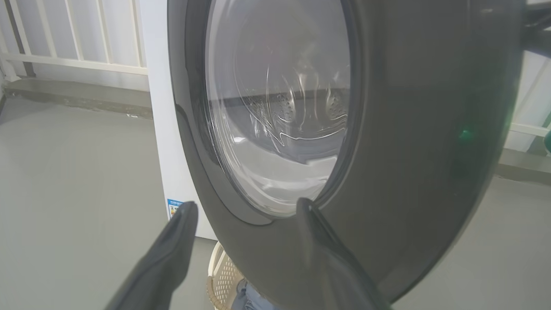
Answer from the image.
| the spot at pixel (x=441, y=281) distance from viewpoint | 0.7 m |
| depth reading for the spot at pixel (x=25, y=246) | 0.6 m |
| distance camera to the spot at pixel (x=45, y=127) | 1.2 m |
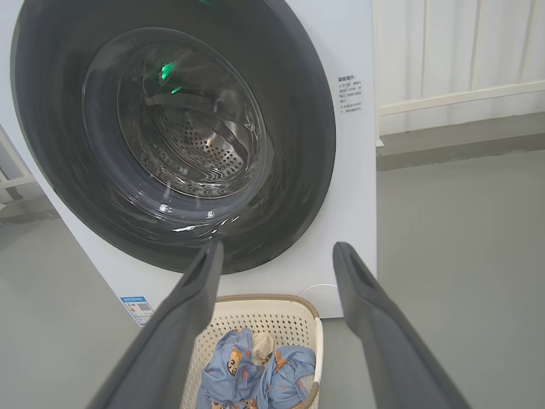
| the spot at pixel (x=73, y=162) distance from viewpoint | 0.5 m |
| depth reading for the spot at pixel (x=538, y=259) | 0.7 m |
| distance camera to the spot at pixel (x=3, y=284) | 1.1 m |
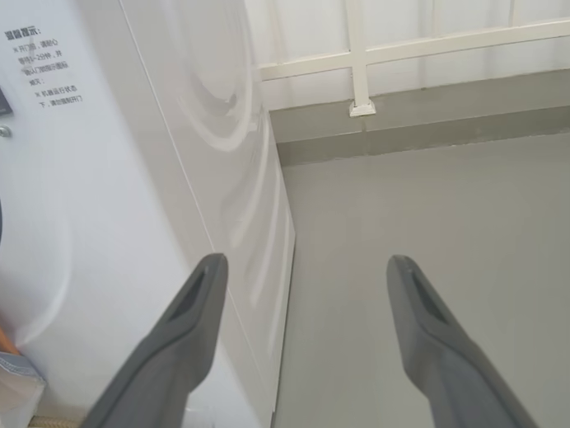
| the spot at pixel (x=546, y=169) distance from viewpoint | 0.9 m |
| depth reading for the spot at pixel (x=332, y=92) | 1.2 m |
| distance camera to the spot at pixel (x=478, y=91) | 1.2 m |
